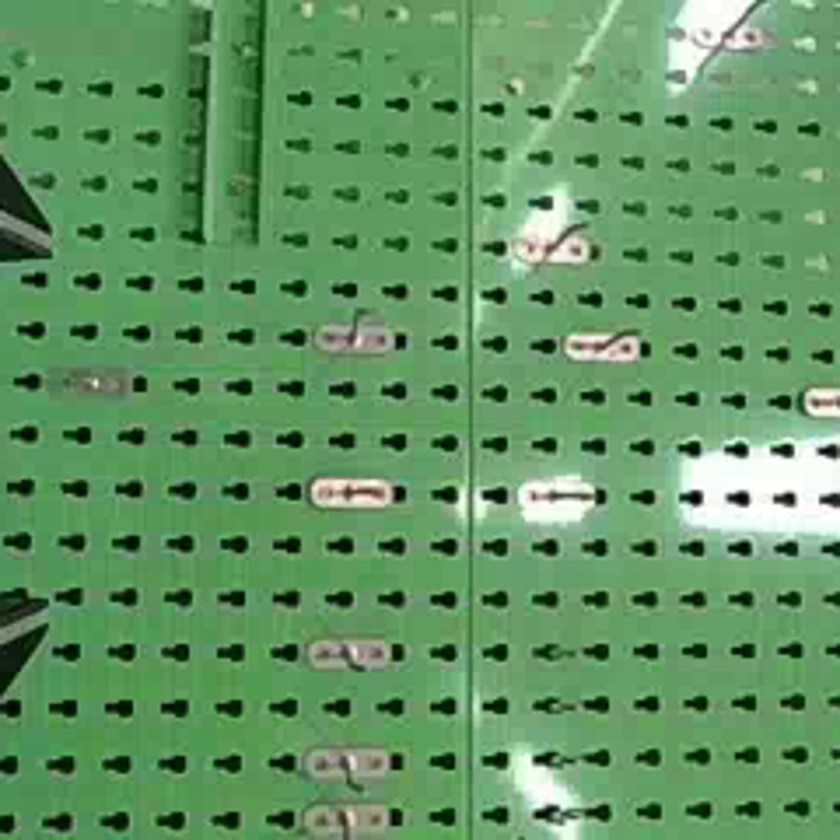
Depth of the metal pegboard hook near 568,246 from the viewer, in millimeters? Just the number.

851

